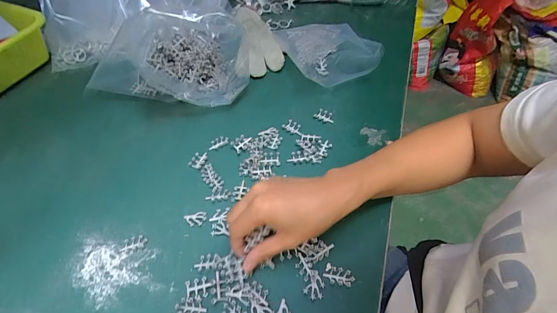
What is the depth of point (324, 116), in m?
0.435
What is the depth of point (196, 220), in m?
0.337
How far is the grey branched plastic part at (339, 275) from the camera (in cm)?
29.8
